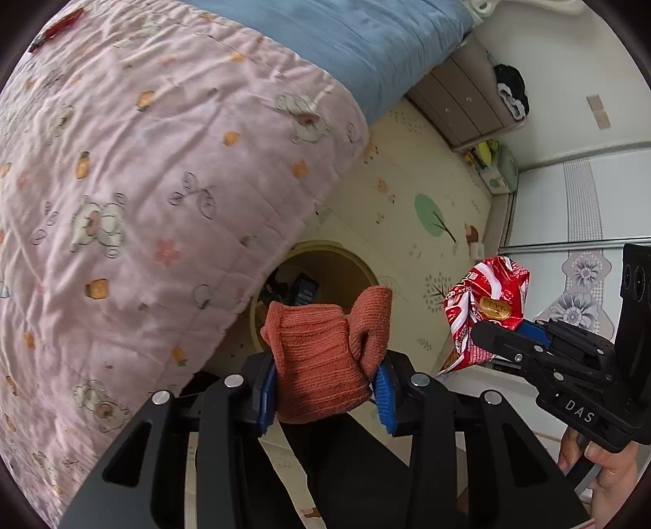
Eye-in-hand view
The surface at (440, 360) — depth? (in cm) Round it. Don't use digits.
Ninety-six centimetres
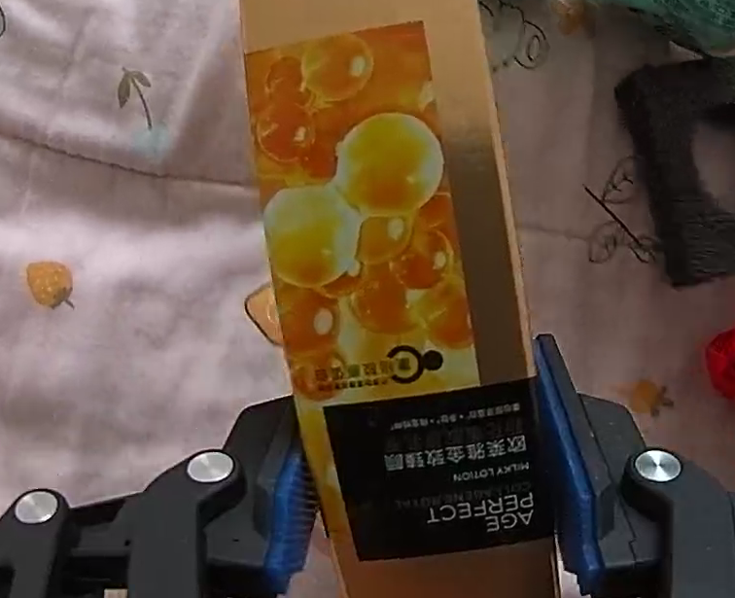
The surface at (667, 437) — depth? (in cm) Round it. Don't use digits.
Eighteen centimetres
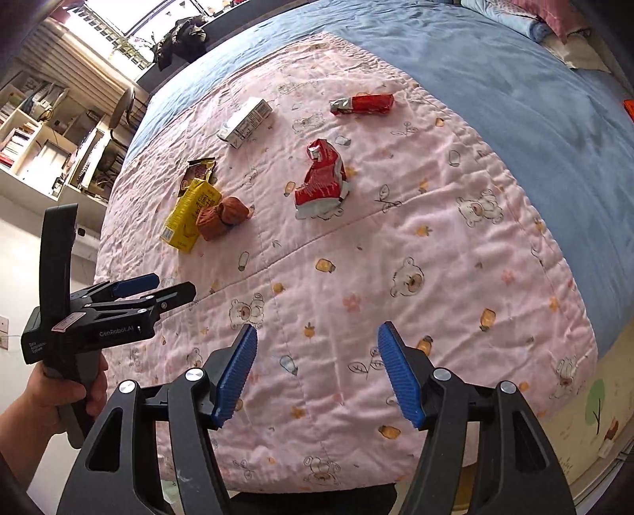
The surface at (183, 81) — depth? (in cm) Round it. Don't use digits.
Eighty-five centimetres
